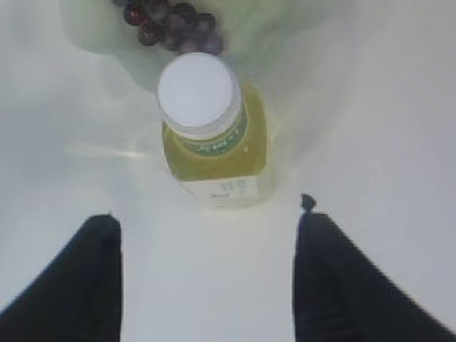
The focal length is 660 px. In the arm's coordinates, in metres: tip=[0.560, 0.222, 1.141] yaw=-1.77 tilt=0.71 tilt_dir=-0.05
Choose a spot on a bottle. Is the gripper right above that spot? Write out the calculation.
Bottle: at (215, 140)
Where the gripper would land: (268, 302)
Error right in the picture ≈ -0.019 m
Error up in the picture ≈ 0.075 m
Picture right, in the arm's axes = (cos(yaw), sin(yaw)) = (cos(-1.77), sin(-1.77)) = (-0.198, -0.980)
Picture up, in the arm's axes = (-sin(yaw), cos(yaw)) = (0.980, -0.198)
Move = error right × picture right + error up × picture up = -0.019 × (-0.198, -0.980) + 0.075 × (0.980, -0.198) = (0.077, 0.004) m
Goal = tip + move = (0.560, 0.222) + (0.077, 0.004) = (0.637, 0.226) m
Distance to move = √(0.077² + 0.004²) = 0.077 m
Lined up (within 0.02 m)? 0.077 ≥ 0.02, so no
